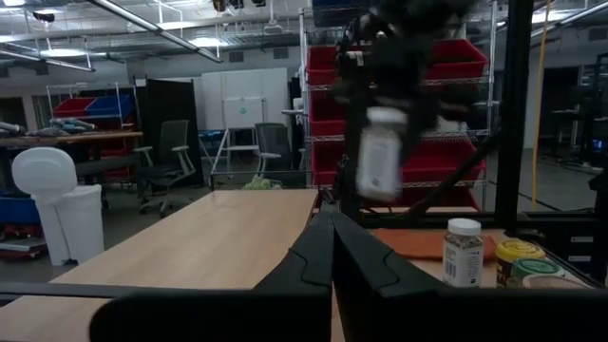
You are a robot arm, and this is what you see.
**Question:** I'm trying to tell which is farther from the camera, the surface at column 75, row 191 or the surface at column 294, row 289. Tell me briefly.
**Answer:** That would be the surface at column 75, row 191.

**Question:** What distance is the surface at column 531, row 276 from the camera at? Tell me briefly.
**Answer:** Roughly 1.0 feet from the viewpoint.

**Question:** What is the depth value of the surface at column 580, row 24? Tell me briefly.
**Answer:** It's roughly 15.3 feet from the lens.

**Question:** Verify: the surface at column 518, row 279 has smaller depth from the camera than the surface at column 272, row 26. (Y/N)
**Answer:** Y

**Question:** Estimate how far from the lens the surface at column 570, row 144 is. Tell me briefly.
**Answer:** 16.5 feet or so.

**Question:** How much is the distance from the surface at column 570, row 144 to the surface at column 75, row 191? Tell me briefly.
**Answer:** Around 22.0 feet, point to point.

